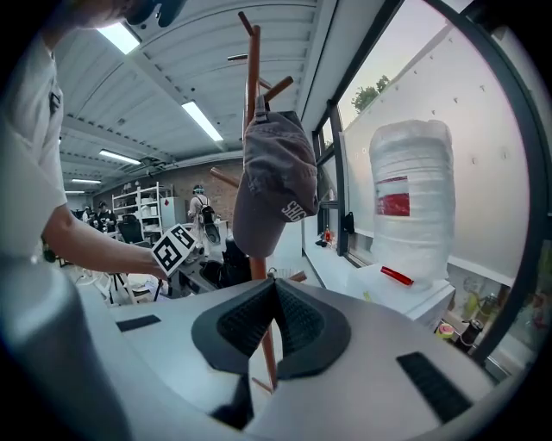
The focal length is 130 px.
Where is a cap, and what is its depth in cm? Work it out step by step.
Location: (277, 192)
Opposite edges: (243, 174), (317, 184)
Apparent span = √((317 - 243)² + (184 - 174)²) = 75 px
Physical span ≈ 10.0 cm
Depth = focal length × physical span / apparent span = 130 × 10.0 / 75 = 17.3 cm
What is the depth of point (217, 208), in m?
3.694
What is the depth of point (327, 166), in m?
2.237
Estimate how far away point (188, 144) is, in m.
2.840
